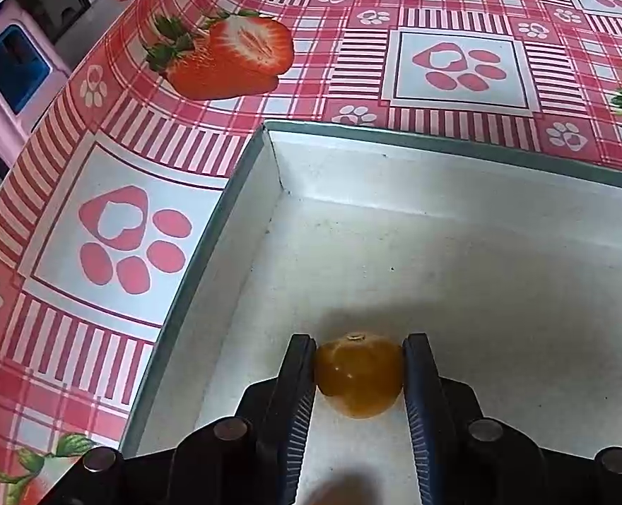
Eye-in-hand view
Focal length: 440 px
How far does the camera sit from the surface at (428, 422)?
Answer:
roughly 3 in
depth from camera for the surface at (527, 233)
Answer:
roughly 6 in
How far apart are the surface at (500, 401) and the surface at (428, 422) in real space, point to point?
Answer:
roughly 2 in
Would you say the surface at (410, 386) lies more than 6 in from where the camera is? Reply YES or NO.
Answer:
NO
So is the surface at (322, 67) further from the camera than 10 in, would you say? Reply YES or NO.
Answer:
NO
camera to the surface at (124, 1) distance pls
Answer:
roughly 61 in
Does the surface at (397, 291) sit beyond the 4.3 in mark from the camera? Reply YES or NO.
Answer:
YES
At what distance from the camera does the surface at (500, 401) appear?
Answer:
roughly 5 in
